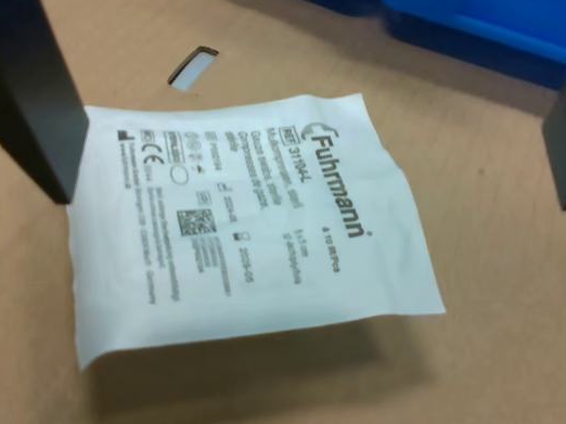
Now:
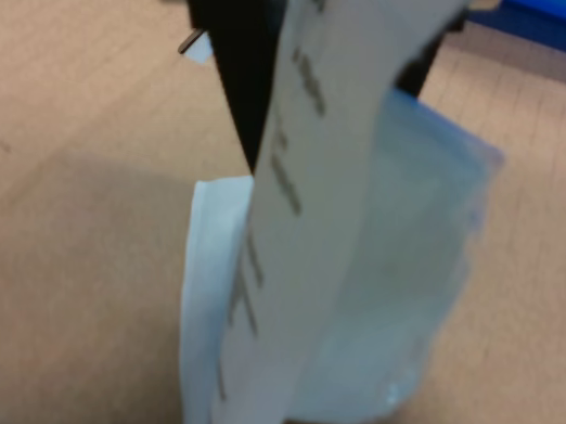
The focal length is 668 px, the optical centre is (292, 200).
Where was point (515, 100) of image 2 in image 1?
[425, 110]
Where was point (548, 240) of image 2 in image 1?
[426, 221]
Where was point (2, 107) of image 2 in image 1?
hidden
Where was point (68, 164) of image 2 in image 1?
hidden
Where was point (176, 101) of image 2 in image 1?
hidden
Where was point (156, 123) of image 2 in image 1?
hidden
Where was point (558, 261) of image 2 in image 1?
[431, 237]
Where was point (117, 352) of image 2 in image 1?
hidden
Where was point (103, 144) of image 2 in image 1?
hidden
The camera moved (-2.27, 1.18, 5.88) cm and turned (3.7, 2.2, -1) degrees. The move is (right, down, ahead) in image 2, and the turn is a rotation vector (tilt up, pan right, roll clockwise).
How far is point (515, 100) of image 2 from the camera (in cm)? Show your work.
In image 1: (425, 110)
Lens distortion: small
Corrected for the turn = (425, 110) rotated by (-3.7, -2.2, 1) degrees = (399, 156)
Shift in x = 399 - 515 = -116 px
Pixels from centre = 399 - 292 = 107 px
Depth = (focal length × move right - pixels from centre × move ahead) / shift = (668 × (-2.27) - 107 × 5.88) / (-116) = (-1516.36 - 629.16) / (-116) = -2145.52 / (-116) = 18.5 cm
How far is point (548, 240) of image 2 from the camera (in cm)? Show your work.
In image 1: (426, 221)
Lens distortion: small
Corrected for the turn = (426, 221) rotated by (-3.7, -2.2, 1) degrees = (399, 266)
Shift in x = 399 - 548 = -149 px
Pixels from centre = 399 - 292 = 107 px
Depth = (focal length × move right - pixels from centre × move ahead) / shift = (668 × (-2.27) - 107 × 5.88) / (-149) = (-1516.36 - 629.16) / (-149) = -2145.52 / (-149) = 14.4 cm
